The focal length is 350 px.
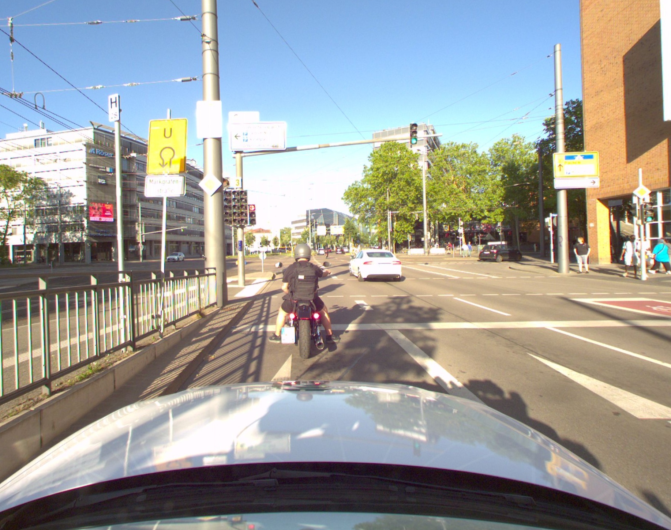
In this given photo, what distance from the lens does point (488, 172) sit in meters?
70.1

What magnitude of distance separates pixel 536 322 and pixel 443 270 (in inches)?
587

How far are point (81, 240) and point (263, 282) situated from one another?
205ft

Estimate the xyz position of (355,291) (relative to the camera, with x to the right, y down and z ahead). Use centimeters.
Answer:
(60, 88, 1224)

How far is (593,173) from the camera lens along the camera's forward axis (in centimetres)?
1924

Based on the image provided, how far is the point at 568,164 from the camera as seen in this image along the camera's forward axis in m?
19.1

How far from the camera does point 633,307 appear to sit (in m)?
9.36

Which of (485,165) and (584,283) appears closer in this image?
(584,283)

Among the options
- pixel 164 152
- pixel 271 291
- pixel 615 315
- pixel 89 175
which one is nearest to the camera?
pixel 164 152

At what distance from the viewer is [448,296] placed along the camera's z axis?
444 inches

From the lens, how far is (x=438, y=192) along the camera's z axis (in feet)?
211

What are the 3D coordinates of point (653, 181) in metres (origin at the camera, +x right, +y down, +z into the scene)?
(15.53, -4.16, 19.31)

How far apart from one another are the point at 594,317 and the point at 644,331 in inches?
50.6

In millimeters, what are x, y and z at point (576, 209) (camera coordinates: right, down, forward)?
(22560, -5359, 36369)

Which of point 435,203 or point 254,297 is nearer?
point 254,297

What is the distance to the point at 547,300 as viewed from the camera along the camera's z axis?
34.9 feet

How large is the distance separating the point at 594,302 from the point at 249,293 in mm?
9689

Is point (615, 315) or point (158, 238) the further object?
point (158, 238)

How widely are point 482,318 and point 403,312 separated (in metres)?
1.61

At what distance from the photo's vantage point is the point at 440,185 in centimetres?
6322

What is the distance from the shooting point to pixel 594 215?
22.9 meters

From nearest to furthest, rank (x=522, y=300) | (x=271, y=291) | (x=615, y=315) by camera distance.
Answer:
1. (x=615, y=315)
2. (x=522, y=300)
3. (x=271, y=291)

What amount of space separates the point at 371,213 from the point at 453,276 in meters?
51.9
